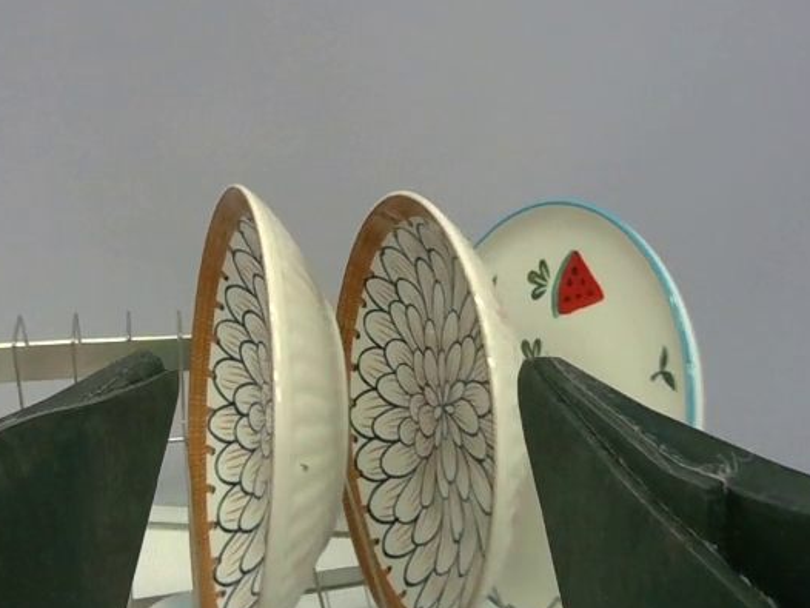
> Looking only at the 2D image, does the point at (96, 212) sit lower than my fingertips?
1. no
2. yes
1
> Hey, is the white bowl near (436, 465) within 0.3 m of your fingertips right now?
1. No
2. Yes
2
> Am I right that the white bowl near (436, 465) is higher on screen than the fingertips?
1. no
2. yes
1
